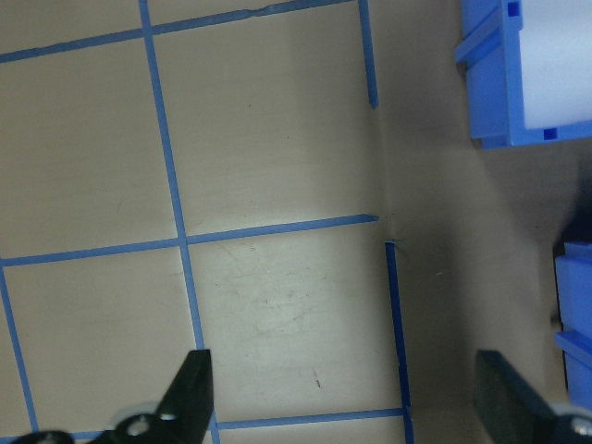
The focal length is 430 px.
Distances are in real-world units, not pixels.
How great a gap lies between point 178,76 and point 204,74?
0.030 meters

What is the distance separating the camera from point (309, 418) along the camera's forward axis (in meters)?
0.525

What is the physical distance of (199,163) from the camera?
0.494 m

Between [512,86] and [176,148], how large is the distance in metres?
0.349

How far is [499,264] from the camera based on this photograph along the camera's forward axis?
0.479 metres

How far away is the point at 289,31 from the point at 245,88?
7.7 centimetres

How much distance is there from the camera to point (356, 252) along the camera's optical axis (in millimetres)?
492

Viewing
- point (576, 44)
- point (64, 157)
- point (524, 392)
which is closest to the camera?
point (524, 392)

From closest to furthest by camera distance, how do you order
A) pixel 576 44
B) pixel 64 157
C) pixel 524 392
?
pixel 524 392, pixel 576 44, pixel 64 157

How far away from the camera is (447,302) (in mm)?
490

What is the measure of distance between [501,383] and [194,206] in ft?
1.403

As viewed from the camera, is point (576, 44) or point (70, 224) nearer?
point (576, 44)

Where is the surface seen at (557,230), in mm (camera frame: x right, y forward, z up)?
(282, 468, -9)

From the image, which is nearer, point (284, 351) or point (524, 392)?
point (524, 392)

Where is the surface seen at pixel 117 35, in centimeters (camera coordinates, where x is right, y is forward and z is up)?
(-20.6, 48.3, 21.1)

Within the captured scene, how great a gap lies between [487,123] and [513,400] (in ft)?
1.152

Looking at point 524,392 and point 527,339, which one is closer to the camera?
point 524,392

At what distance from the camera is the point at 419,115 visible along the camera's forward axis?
46.5 centimetres

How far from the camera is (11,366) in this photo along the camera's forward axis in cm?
55.2

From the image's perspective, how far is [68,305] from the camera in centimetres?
53.3

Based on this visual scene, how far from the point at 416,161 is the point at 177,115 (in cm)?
27.5

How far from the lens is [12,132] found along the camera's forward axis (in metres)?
0.509

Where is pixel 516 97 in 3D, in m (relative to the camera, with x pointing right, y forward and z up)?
(0.167, 0.329, 0.096)
